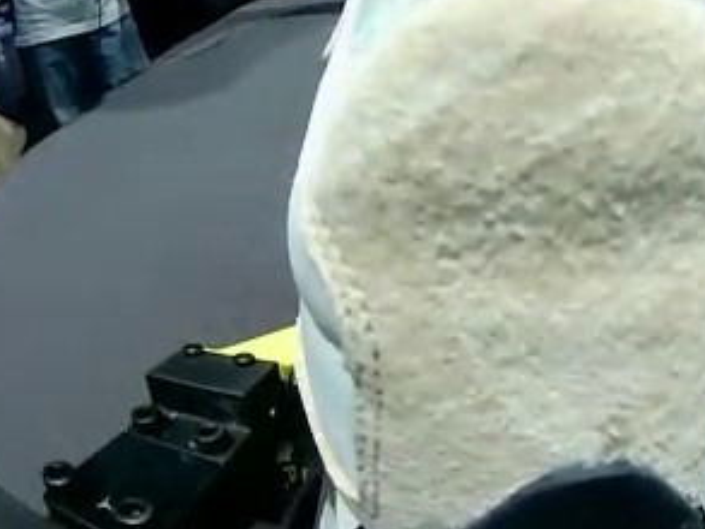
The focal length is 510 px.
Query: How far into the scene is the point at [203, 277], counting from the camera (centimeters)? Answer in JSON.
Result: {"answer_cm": 20.9}
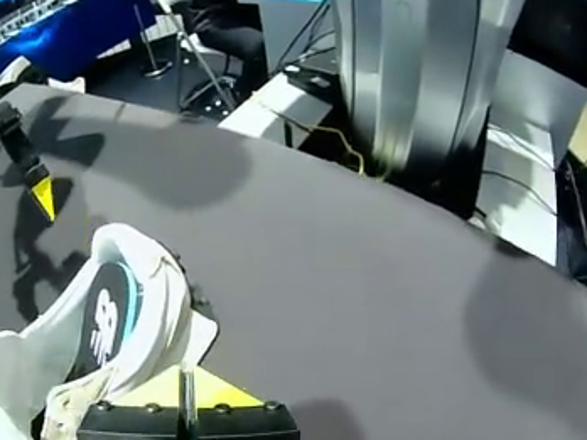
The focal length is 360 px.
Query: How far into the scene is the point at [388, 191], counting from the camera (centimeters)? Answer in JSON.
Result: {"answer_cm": 38.2}
